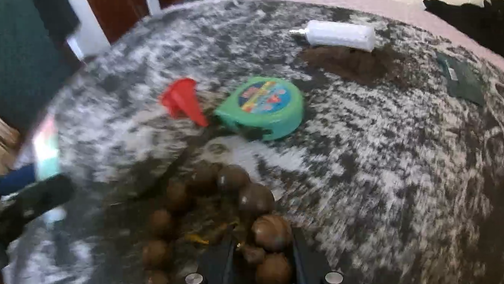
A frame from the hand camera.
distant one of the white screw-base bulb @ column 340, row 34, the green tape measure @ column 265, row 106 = the white screw-base bulb
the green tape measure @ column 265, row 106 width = 5.6 centimetres
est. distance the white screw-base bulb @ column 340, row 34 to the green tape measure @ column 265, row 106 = 12.7 centimetres
